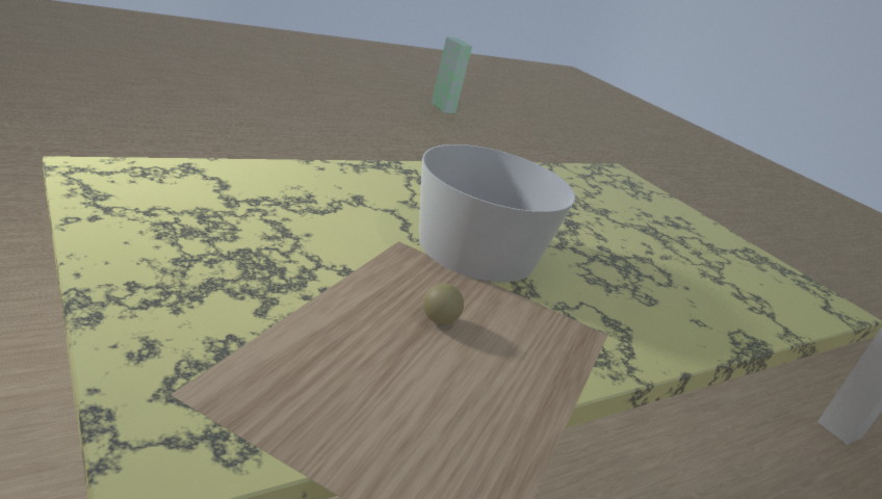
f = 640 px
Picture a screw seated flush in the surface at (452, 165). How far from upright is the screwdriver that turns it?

roughly 80 degrees

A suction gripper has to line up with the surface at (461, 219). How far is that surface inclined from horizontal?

roughly 80 degrees

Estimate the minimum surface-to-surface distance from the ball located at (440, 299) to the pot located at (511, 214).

roughly 8.4cm

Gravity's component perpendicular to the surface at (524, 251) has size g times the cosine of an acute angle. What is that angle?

roughly 79 degrees

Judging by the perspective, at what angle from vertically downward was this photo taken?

roughly 63 degrees

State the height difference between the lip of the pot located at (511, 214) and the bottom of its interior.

roughly 10.5cm

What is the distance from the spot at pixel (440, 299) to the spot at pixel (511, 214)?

roughly 13.8cm

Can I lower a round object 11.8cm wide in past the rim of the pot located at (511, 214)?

yes

